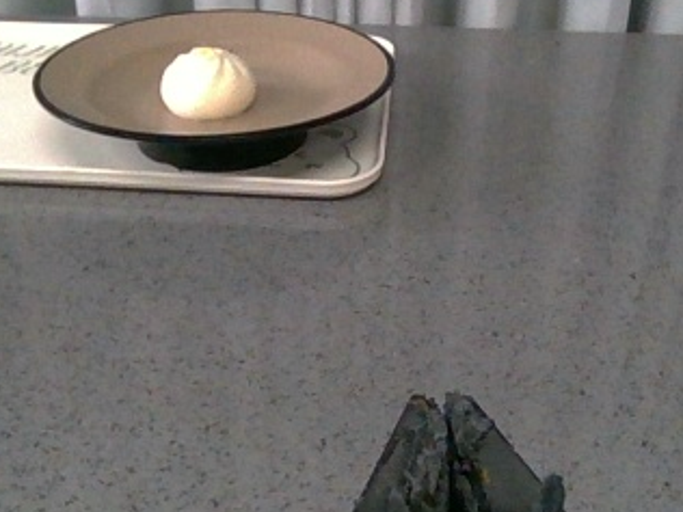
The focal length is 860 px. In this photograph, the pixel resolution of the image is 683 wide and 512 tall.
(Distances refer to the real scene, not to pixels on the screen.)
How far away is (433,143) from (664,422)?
26.8 cm

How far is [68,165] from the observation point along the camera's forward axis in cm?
51.9

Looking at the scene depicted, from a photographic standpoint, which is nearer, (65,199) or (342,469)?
(342,469)

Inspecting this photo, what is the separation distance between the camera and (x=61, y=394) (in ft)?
1.16

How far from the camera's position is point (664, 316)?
0.40 metres

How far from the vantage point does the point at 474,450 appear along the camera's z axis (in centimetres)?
8.7

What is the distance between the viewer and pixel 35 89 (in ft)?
1.64

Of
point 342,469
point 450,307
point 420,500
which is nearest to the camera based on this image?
point 420,500

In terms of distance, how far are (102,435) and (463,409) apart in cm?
26.5

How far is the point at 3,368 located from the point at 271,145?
0.706 ft

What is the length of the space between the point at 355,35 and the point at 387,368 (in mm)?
299

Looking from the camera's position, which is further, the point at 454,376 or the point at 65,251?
the point at 65,251

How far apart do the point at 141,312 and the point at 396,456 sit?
32.8 cm

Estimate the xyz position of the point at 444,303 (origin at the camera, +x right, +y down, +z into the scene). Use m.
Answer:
(0.048, 0.022, 0.407)

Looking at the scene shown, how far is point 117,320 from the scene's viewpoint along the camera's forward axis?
0.39 m

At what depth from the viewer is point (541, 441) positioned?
1.083ft

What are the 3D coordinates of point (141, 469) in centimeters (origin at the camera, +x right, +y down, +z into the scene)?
(-7.3, 7.8, 31.8)

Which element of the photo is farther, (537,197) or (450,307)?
(537,197)

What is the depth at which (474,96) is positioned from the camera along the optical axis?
630mm

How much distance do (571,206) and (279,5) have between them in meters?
0.38

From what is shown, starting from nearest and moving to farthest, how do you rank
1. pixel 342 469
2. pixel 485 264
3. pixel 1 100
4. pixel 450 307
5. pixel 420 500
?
pixel 420 500, pixel 342 469, pixel 450 307, pixel 485 264, pixel 1 100

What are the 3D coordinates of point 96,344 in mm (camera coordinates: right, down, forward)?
(-107, 39, 379)

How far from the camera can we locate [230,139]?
443mm
